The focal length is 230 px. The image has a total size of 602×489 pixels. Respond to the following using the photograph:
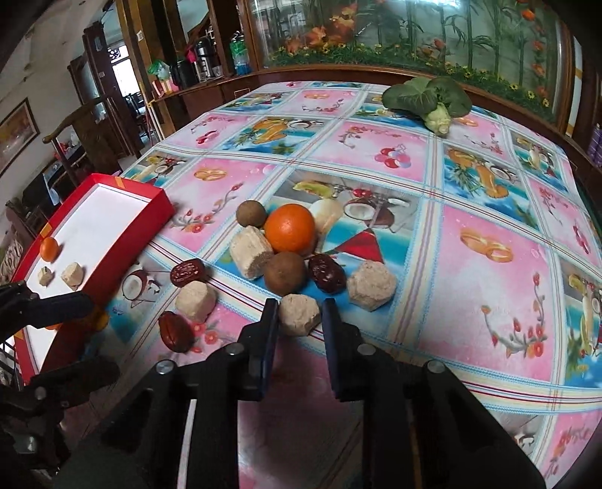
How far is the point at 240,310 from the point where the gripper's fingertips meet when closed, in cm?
3.7

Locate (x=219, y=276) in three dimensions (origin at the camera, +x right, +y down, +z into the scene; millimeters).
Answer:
(-55, 20, 155)

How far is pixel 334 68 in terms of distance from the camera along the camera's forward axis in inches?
35.71

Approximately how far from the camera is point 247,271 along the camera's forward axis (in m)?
0.137

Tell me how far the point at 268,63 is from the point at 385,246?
58.47 inches

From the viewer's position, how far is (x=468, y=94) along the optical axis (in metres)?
0.674

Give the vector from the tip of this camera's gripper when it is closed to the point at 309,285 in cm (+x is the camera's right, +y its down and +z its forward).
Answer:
(0.6, -1.3, 1.2)

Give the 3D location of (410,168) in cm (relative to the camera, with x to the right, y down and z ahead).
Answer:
(11.5, -8.2, 20.8)

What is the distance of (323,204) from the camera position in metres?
0.186

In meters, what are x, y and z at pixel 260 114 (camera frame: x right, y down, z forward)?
(-0.069, -0.245, 0.370)

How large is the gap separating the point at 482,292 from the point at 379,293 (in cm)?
8.1

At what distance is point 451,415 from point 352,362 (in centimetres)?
4.1

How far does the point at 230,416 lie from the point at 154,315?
0.123 m

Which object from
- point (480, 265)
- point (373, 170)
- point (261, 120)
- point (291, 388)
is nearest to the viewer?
point (291, 388)

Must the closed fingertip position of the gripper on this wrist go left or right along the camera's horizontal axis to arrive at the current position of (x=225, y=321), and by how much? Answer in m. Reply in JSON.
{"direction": "left", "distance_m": 0.046}

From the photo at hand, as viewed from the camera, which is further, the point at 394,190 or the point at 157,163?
the point at 157,163

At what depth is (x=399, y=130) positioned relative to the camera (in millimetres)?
270

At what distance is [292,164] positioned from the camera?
0.232 metres

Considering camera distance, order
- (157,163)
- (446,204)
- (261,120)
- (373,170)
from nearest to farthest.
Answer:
(446,204), (373,170), (157,163), (261,120)

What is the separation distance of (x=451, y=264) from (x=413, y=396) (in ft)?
0.348

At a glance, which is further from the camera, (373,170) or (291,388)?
(373,170)

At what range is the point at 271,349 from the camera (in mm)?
88

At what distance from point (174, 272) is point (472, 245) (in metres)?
0.218

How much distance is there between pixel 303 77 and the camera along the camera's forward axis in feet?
3.356

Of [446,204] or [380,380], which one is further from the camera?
[446,204]

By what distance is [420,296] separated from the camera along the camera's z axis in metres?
0.125

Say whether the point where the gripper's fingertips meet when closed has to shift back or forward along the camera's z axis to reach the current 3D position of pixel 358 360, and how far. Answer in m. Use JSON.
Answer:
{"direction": "back", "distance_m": 0.055}
